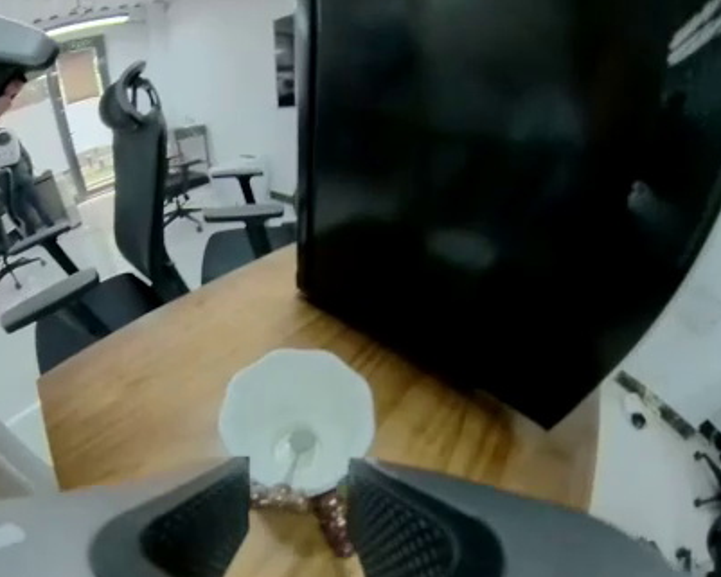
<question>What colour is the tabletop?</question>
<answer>Light brown</answer>
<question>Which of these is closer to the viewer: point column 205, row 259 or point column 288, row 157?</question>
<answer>point column 205, row 259</answer>
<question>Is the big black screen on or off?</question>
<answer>Off</answer>
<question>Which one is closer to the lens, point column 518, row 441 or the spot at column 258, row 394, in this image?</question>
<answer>spot at column 258, row 394</answer>
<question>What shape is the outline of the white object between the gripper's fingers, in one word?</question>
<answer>Octagonal</answer>
